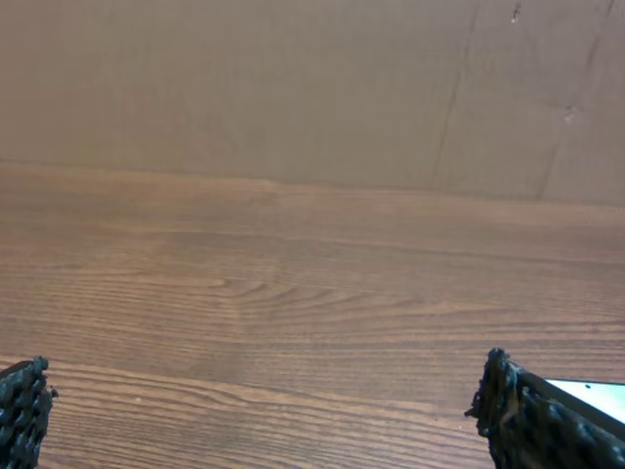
From the hand's current position, the phone is to the right.
In the gripper's camera frame, the direction toward the phone is down.
Projected onto the approach axis, the distance from the fingertips to the phone comes to 134 millimeters.
